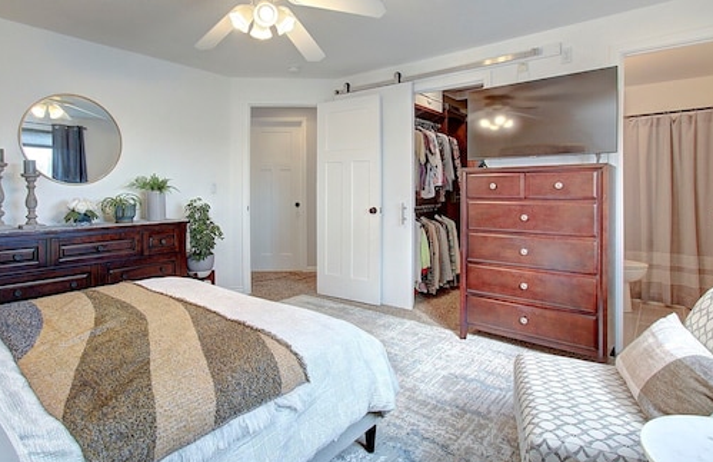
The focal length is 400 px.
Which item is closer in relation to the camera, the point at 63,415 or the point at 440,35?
the point at 63,415

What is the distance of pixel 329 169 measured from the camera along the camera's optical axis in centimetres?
427

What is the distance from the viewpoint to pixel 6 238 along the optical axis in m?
2.34

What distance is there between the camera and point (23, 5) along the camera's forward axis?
93.8 inches

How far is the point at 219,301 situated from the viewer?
1873 mm

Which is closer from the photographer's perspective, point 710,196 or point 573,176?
point 573,176

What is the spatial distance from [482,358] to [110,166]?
10.9 feet

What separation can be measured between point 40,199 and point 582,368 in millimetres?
3643

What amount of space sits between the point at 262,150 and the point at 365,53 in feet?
9.08

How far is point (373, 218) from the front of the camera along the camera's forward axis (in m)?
4.03

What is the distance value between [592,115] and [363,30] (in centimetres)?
172

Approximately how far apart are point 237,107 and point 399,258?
2.37 m

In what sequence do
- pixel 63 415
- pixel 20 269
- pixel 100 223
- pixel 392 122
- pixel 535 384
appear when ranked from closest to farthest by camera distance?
pixel 63 415 < pixel 535 384 < pixel 20 269 < pixel 100 223 < pixel 392 122

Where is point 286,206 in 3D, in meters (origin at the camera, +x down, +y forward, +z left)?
(-0.38, 5.91, 1.06)

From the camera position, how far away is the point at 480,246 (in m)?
3.04

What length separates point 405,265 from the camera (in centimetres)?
394

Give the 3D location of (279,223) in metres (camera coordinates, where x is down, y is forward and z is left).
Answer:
(-0.12, 5.92, 1.17)

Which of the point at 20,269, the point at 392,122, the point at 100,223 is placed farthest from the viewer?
the point at 392,122

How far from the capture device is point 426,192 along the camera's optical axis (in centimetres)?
430

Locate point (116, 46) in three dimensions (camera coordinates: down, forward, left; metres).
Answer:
(-1.57, 3.17, 2.05)

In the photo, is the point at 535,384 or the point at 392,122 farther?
the point at 392,122

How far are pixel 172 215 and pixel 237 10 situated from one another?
2.39m

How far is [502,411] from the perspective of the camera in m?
2.19
